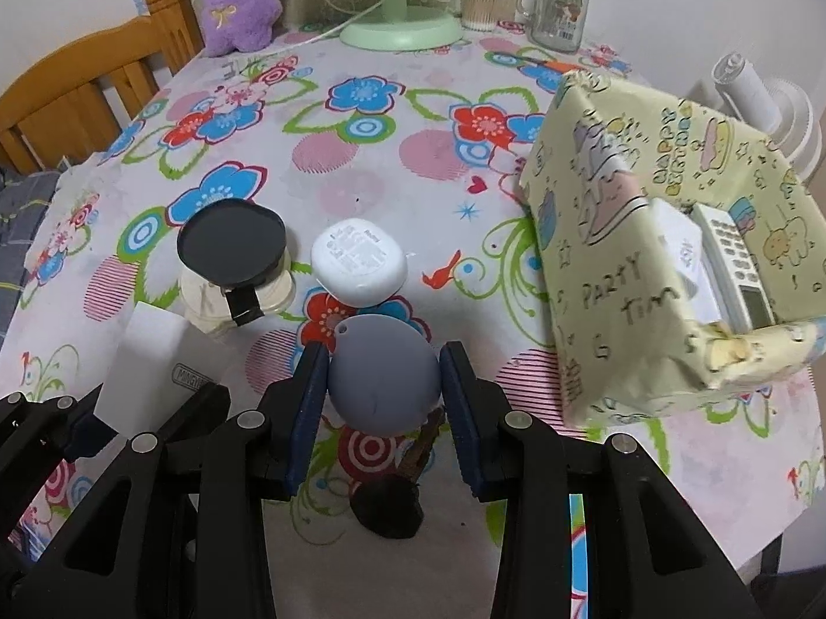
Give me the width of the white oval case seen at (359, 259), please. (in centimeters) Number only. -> 5.2
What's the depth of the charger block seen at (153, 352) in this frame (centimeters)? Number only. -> 9.4
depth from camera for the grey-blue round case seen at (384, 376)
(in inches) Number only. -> 4.3
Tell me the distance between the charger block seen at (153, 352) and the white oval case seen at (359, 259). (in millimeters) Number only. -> 112
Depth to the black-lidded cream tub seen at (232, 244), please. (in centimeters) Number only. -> 18.9
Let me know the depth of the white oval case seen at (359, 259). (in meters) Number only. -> 0.184
